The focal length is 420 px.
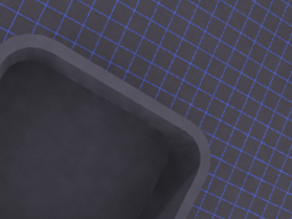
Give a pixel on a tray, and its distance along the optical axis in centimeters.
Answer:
(53, 191), 18.6 centimeters

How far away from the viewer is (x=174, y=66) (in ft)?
0.678

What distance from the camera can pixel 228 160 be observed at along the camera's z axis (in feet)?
0.704

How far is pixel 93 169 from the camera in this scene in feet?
0.627

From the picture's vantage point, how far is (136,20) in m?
0.201

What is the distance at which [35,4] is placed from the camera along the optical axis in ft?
0.617
